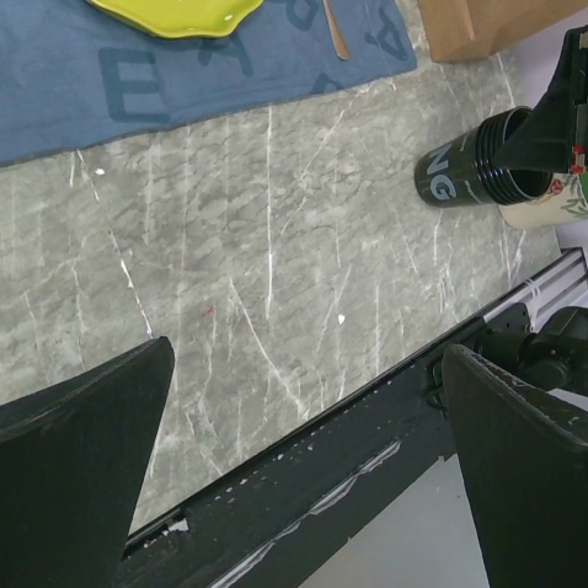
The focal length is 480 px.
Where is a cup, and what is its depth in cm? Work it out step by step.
Pixel: (458, 175)
Opposite edges: (468, 133), (491, 204)
Size in the image = √((491 - 468)² + (204 - 133)²) = 75 px
Actual size ≈ 7.2 cm
Distance = focal length · actual size / size in the image = 480 · 7.2 / 75 = 46.1 cm
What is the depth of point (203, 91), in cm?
39.1
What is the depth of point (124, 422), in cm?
11.5
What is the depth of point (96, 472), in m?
0.10
